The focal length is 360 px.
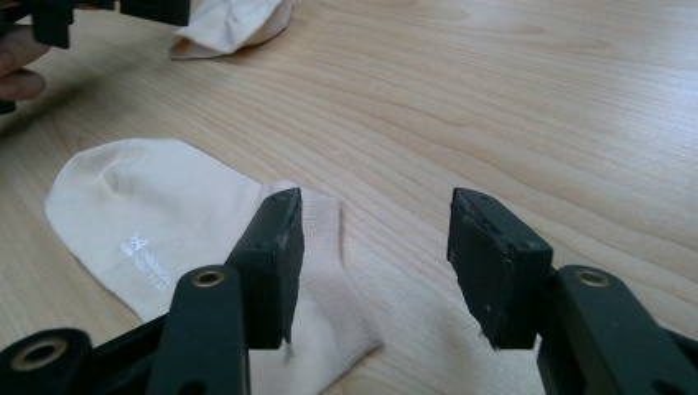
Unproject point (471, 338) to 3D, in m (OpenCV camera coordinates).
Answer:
(0.044, 0.050, 0.127)

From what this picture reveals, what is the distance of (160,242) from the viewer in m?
0.17

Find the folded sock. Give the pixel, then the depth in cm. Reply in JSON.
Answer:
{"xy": [229, 20], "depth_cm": 25.0}

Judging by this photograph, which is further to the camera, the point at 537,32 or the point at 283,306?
the point at 537,32

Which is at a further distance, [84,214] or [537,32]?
[537,32]

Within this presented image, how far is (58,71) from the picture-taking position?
0.30 m

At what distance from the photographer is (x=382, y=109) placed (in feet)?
0.66

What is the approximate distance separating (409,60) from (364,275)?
14.4 centimetres

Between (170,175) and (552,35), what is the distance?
9.39 inches

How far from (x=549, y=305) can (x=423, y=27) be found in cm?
22.0

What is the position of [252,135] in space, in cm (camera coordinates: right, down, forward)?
(-5.6, -3.6, 20.8)

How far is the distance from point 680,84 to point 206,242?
9.62 inches

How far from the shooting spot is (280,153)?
0.20 m

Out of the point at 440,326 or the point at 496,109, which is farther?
the point at 496,109

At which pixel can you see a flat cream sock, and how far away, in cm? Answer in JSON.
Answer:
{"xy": [155, 218], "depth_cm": 18.5}

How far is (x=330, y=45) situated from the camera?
24.8cm

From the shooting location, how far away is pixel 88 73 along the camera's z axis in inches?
11.26

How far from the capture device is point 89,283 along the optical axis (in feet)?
0.55

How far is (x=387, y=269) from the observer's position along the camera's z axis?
14.7 centimetres
